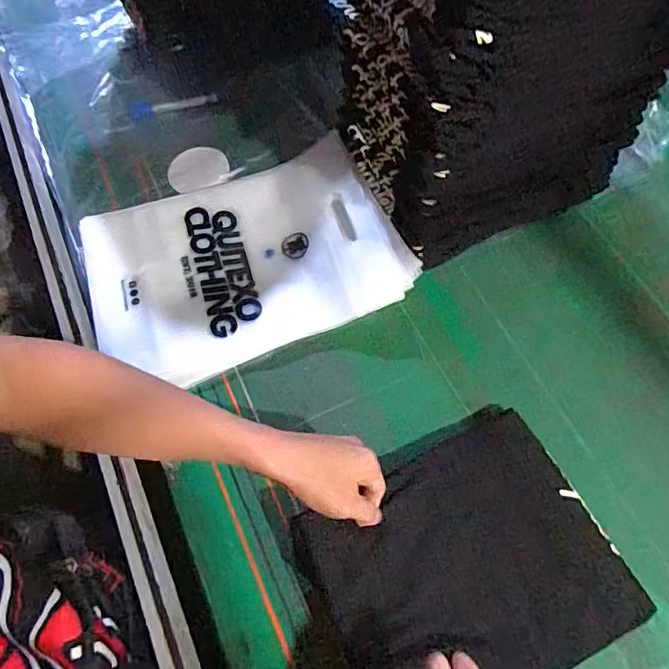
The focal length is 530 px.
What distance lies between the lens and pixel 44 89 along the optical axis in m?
0.841

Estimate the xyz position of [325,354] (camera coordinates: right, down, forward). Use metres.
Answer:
(-0.012, 0.024, 0.626)

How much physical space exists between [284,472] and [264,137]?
56.3 centimetres

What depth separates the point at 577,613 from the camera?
49.0 cm

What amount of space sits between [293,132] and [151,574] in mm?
623

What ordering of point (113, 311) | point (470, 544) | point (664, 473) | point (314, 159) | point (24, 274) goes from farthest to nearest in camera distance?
1. point (24, 274)
2. point (314, 159)
3. point (113, 311)
4. point (664, 473)
5. point (470, 544)

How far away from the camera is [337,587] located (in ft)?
1.695

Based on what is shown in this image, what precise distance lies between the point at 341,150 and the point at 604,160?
31.6 centimetres

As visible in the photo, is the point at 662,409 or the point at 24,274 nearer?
the point at 662,409

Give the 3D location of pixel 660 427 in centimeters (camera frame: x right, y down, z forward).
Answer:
(35.2, 10.1, 59.8)

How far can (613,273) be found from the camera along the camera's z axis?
2.187 ft

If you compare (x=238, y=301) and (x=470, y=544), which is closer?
(x=470, y=544)

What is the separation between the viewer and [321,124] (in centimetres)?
77.6

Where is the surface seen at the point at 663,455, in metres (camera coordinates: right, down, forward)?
(0.349, 0.129, 0.586)

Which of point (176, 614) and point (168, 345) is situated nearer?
point (176, 614)

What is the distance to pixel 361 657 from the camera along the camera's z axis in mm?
492

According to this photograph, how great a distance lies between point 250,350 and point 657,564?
0.475 m

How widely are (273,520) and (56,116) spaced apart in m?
0.718

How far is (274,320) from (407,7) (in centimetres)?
34.7

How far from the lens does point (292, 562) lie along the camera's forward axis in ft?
1.752

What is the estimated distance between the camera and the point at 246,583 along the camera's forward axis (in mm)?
537

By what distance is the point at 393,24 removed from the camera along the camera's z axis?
474 mm

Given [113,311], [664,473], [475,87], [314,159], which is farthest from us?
[314,159]
